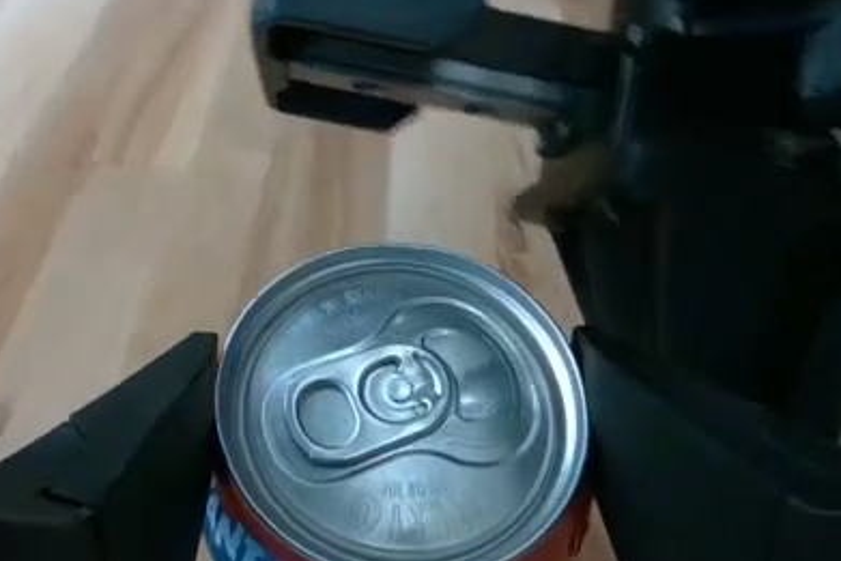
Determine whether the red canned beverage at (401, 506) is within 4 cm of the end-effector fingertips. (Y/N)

Y

